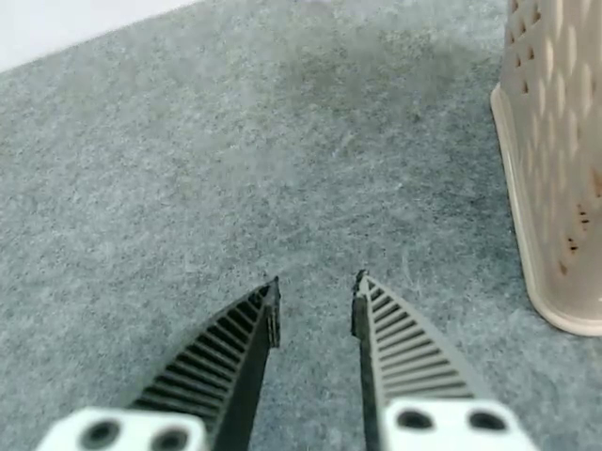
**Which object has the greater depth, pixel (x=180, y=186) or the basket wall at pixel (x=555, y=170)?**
pixel (x=180, y=186)

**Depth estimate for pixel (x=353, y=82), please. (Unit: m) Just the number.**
0.272

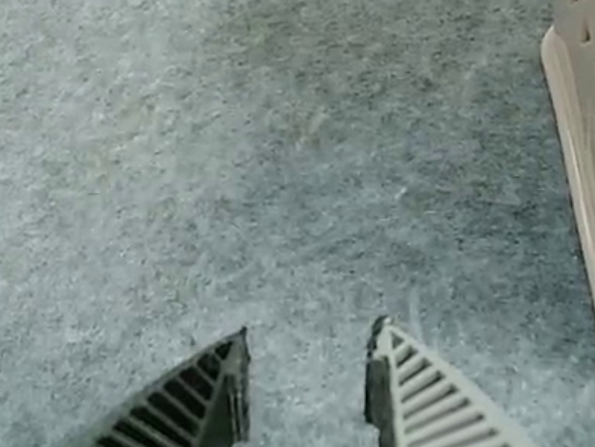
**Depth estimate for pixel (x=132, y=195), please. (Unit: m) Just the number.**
0.257

